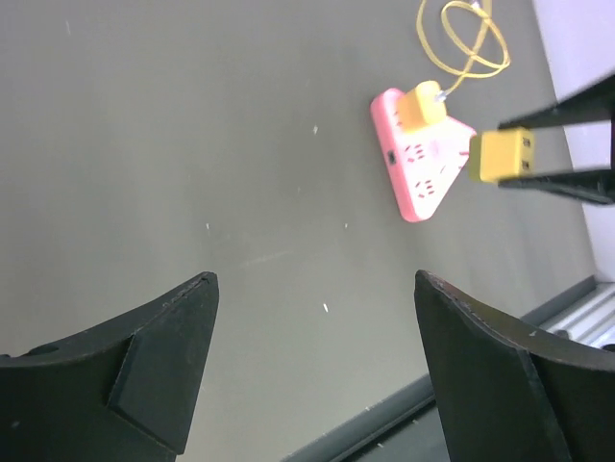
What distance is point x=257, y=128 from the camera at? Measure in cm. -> That's 36.6 centimeters.
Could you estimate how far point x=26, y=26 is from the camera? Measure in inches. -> Around 11.1 inches.
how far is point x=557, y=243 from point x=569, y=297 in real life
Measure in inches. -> About 3.7 inches apart.
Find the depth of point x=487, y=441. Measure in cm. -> Point x=487, y=441 sits about 8.4 centimeters away.
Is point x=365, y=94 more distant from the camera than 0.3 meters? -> yes
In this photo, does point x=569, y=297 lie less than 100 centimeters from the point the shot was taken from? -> yes
